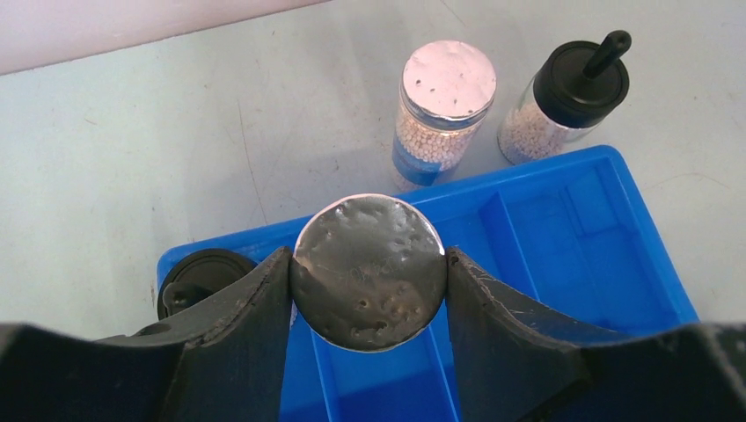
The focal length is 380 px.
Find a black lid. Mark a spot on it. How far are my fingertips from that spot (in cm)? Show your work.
Where the fingertips would meet: pixel (370, 257), depth ≈ 14.9 cm
Black lid: pixel (581, 83), depth ≈ 27.0 cm
Ahead = object depth − fingertip depth = 27.0 − 14.9 = 12.1 cm
Right of the fingertips ≈ 15.0 cm
Down from the fingertips ≈ -11.1 cm
Distance = √(ahead² + right² + down²) = √(12.1² + 15.0² + (-11.1)²) = 22.2 cm
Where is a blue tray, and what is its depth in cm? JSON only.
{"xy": [547, 220], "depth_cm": 35.1}
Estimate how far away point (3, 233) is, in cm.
34.5
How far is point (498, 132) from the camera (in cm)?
37.7
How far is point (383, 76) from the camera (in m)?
0.395
